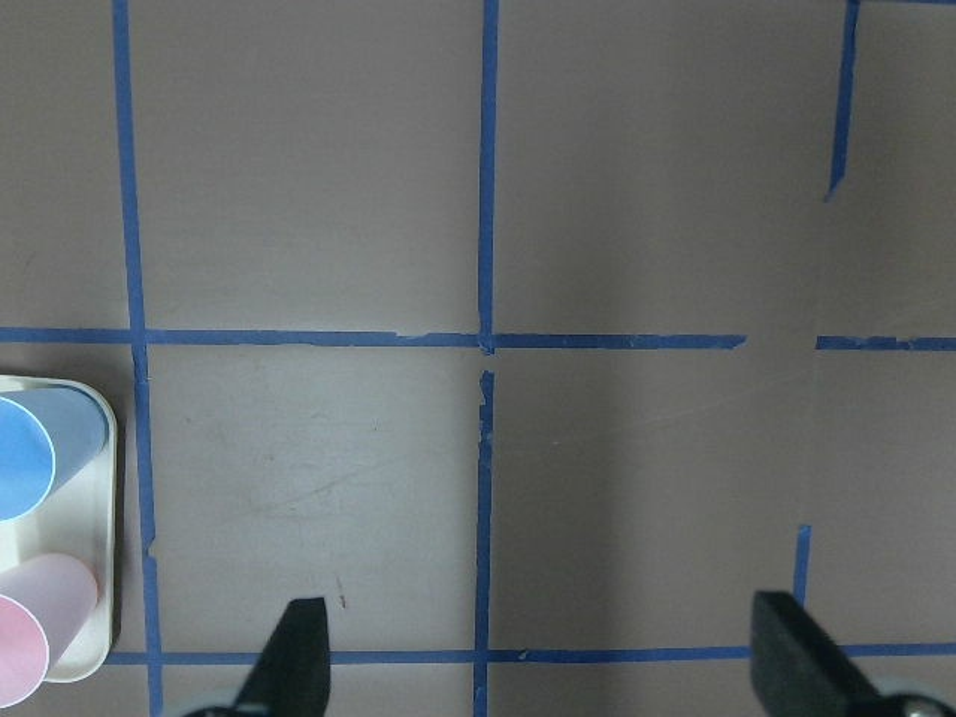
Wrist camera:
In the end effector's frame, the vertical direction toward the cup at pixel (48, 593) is down.
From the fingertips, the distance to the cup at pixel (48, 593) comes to 16.2 in.
